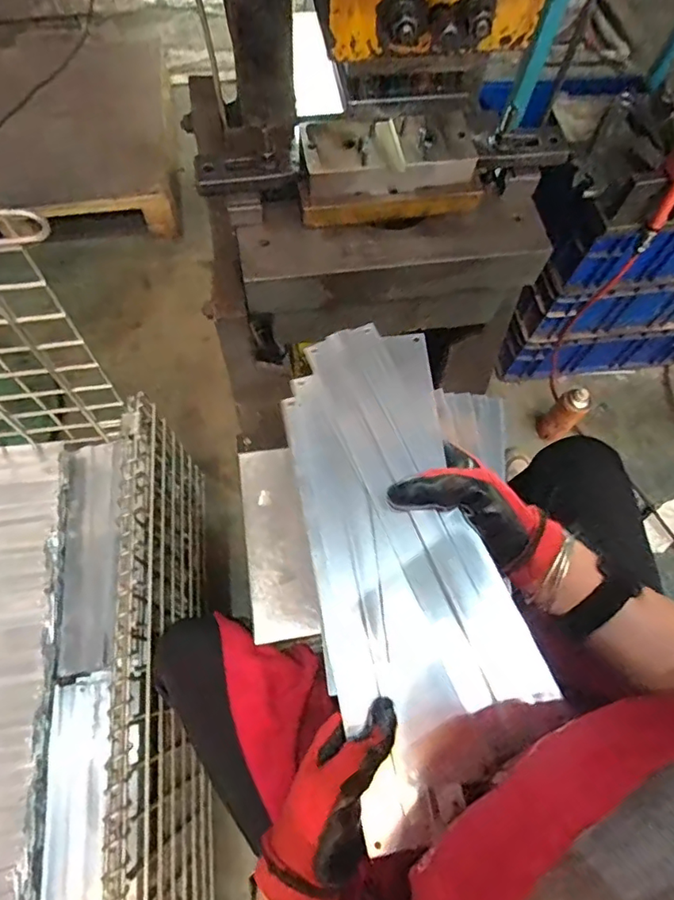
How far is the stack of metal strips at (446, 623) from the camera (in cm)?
40.3
